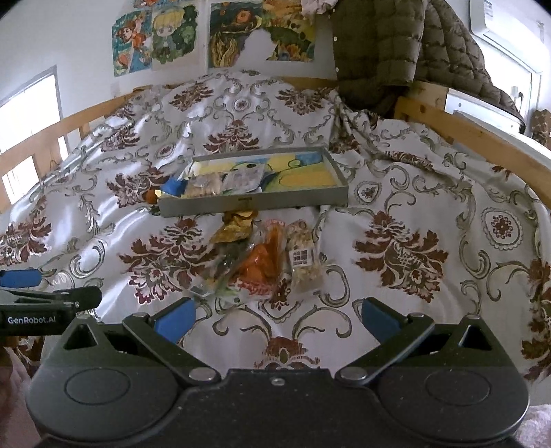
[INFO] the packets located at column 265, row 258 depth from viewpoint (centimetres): 35.5
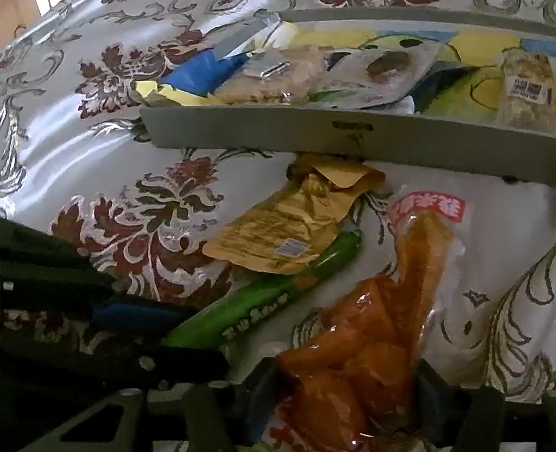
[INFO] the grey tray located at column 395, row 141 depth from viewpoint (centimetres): 22.2
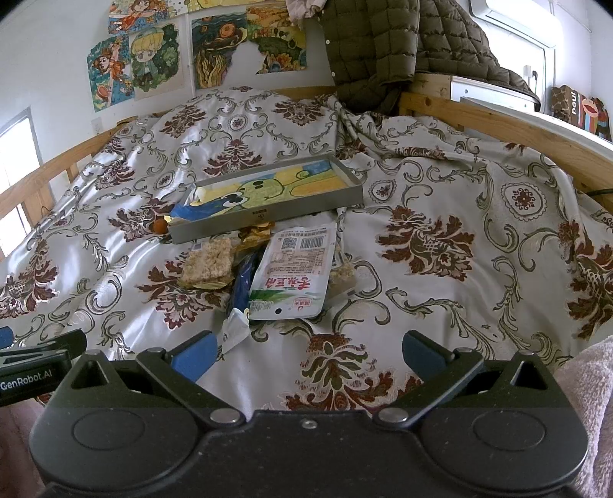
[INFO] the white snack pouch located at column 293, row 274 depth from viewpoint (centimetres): 34.7
